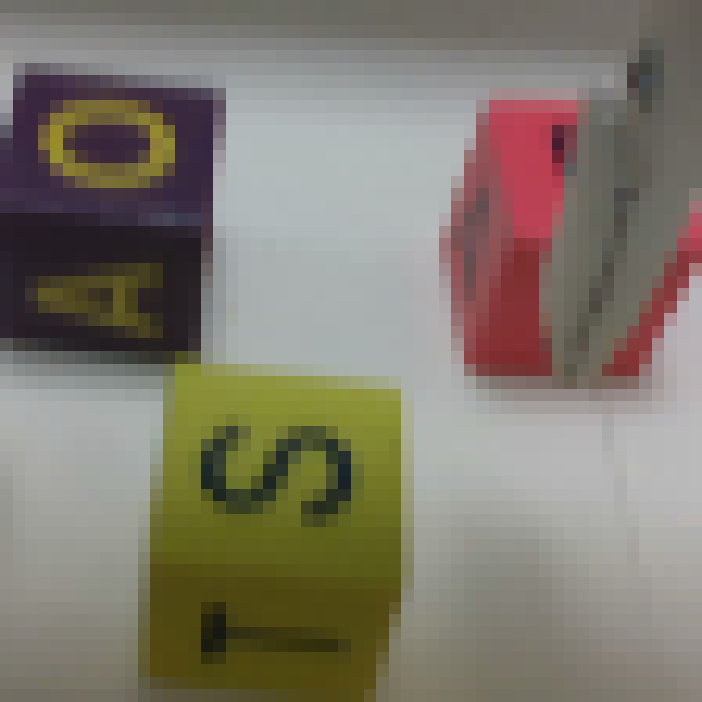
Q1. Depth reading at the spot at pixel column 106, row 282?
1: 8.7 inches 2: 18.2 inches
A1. 1

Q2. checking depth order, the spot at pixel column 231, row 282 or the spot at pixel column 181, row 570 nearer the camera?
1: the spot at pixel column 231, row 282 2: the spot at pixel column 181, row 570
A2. 2

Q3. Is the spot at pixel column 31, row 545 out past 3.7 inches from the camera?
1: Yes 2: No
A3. 1

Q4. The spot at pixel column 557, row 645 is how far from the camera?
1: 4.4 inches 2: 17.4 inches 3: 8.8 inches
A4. 3

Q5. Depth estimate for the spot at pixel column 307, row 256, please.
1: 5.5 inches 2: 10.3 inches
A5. 2

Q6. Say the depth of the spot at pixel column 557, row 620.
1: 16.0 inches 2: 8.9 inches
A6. 2

